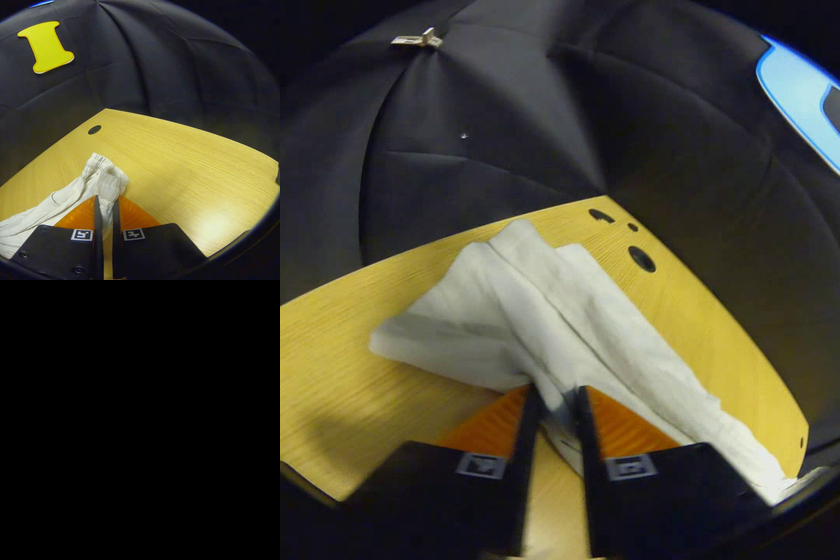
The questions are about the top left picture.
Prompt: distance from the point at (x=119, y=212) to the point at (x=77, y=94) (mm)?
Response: about 517 millimetres

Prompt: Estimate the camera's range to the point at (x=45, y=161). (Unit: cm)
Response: about 35.1 centimetres

